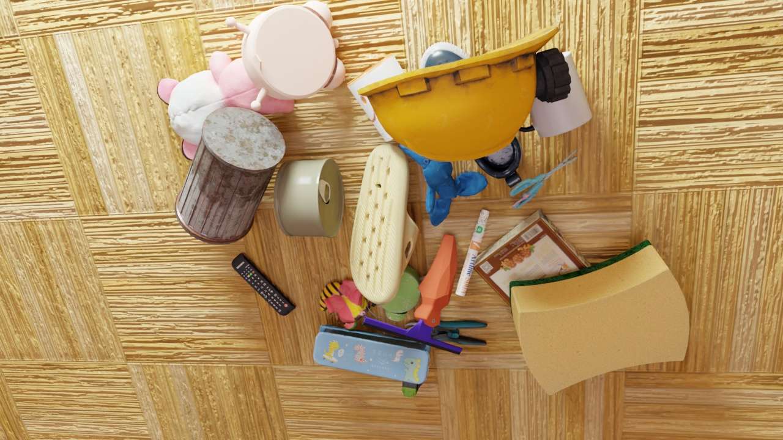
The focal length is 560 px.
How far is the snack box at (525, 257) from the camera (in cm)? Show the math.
Edges: (495, 290), (564, 237)
Physical size parallel to the image plane ≈ 14.5 cm
Apparent size = sqrt((564 - 495)^2 + (290 - 237)^2) = 87 px
Distance = focal length * physical size / apparent size = 560 * 14.5 / 87 = 93.3 cm
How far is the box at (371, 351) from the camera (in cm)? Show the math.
Edges: (314, 342), (428, 365)
Physical size parallel to the image plane ≈ 21.0 cm
Apparent size = sqrt((428 - 314)^2 + (365 - 342)^2) = 116 px
Distance = focal length * physical size / apparent size = 560 * 21.0 / 116 = 101.4 cm
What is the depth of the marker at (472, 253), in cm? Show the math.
Edges: (486, 209), (458, 295)
Physical size parallel to the image plane ≈ 14.8 cm
Apparent size = sqrt((486 - 458)^2 + (295 - 209)^2) = 90 px
Distance = focal length * physical size / apparent size = 560 * 14.8 / 90 = 92.1 cm
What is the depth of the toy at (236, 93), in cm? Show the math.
Edges: (184, 154), (293, 101)
Physical size parallel to the image plane ≈ 19.5 cm
Apparent size = sqrt((293 - 184)^2 + (154 - 101)^2) = 121 px
Distance = focal length * physical size / apparent size = 560 * 19.5 / 121 = 90.2 cm
